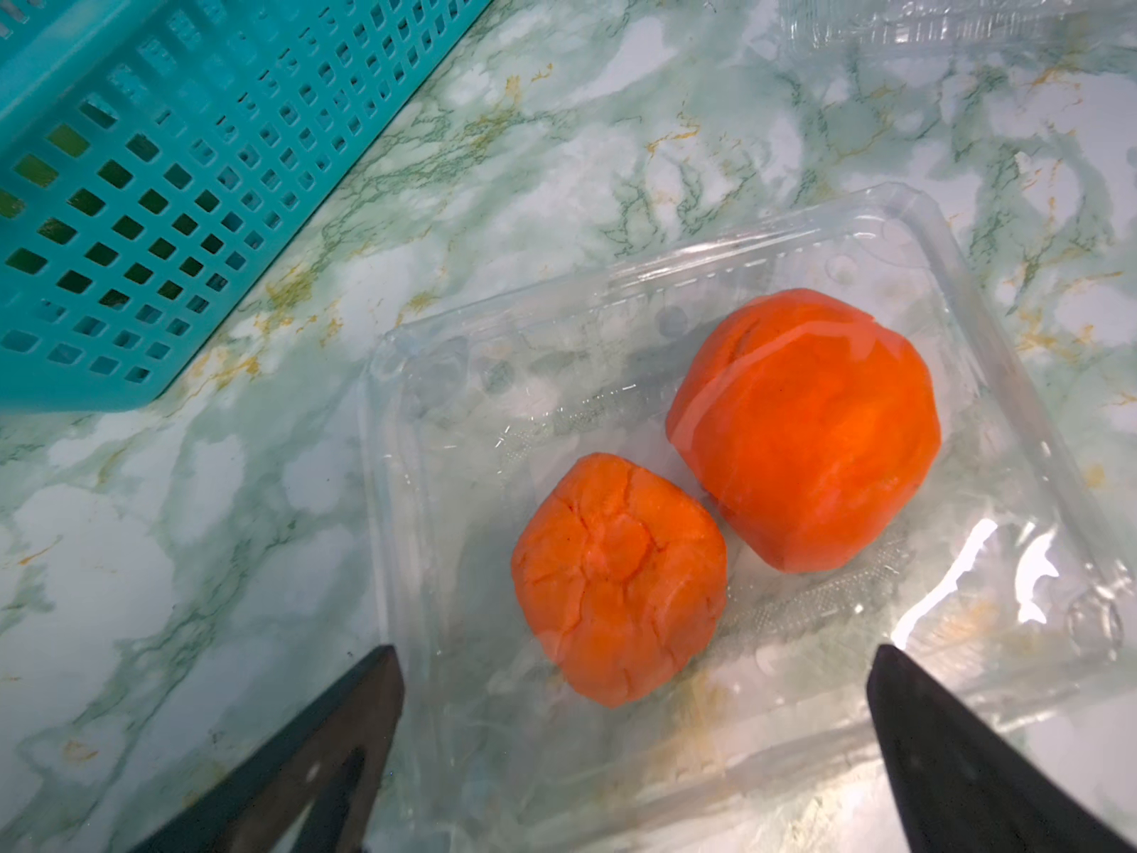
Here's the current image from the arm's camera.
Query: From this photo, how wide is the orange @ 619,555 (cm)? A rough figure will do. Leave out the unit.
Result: 6
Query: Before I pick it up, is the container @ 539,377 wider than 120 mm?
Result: Yes
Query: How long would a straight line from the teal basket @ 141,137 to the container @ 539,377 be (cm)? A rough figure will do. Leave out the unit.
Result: 14
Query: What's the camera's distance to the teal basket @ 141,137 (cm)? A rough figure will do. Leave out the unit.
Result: 15
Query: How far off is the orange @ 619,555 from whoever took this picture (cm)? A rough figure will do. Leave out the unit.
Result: 13
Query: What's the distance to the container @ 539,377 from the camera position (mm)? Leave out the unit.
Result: 197
